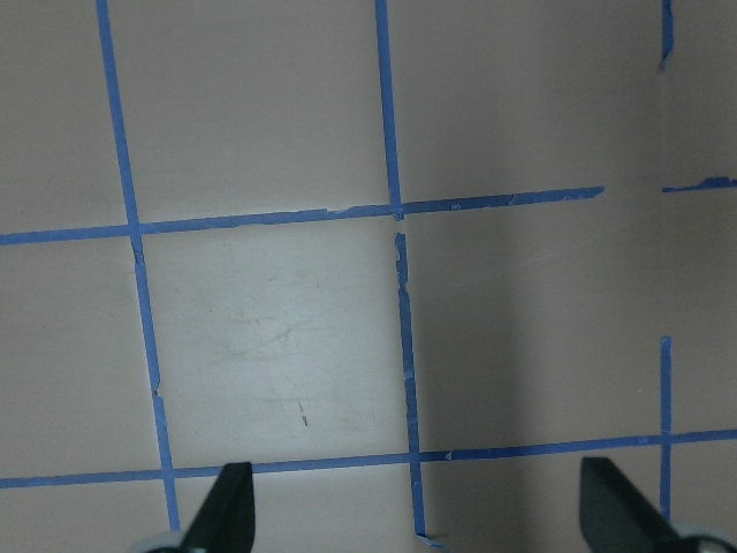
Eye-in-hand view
The camera is separated from the spot at pixel (614, 380) by 50.4 cm.
The camera sees the spot at pixel (529, 264) at a depth of 48.9 cm.
In this image, the depth of the spot at pixel (139, 28) is roughly 46.3 cm.
The real-world distance between the spot at pixel (495, 346) and the spot at pixel (139, 28) is approximately 42.5 cm.
